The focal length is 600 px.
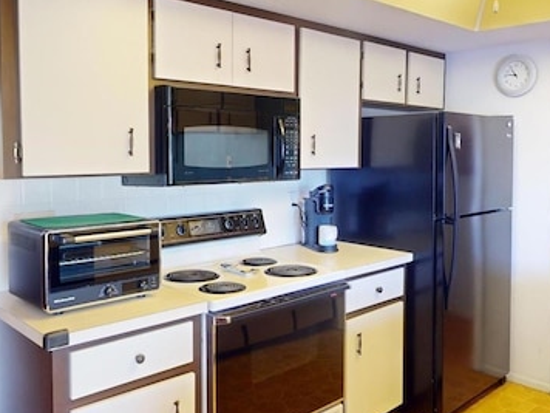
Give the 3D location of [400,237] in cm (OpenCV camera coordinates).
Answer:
(68, 17, 324)

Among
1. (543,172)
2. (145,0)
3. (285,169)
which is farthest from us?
(543,172)

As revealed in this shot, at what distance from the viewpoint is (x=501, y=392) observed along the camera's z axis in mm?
3617

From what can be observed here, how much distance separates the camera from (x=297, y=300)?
2.49m

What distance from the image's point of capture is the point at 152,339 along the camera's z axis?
2.05 m

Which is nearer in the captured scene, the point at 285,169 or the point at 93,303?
the point at 93,303

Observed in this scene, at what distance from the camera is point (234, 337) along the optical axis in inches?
88.8

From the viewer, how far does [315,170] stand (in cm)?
355

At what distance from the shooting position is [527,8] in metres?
3.16

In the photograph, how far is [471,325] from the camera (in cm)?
336

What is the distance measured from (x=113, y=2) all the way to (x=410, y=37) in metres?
1.83

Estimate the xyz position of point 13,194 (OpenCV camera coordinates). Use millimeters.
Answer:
(-1031, -48, 2359)

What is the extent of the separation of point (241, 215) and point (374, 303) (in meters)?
0.81

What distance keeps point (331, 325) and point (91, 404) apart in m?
1.14

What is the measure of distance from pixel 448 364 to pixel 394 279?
567mm

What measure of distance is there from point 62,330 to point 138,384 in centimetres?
35

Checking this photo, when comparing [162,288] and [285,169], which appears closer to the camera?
[162,288]

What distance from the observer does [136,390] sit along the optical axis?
2.01 m

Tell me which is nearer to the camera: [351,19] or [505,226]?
[351,19]

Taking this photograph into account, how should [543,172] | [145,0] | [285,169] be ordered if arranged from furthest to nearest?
1. [543,172]
2. [285,169]
3. [145,0]

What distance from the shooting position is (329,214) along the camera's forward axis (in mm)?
3468

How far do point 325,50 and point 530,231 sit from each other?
5.62ft

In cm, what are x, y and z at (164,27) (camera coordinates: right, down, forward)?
(-45, -72, 243)
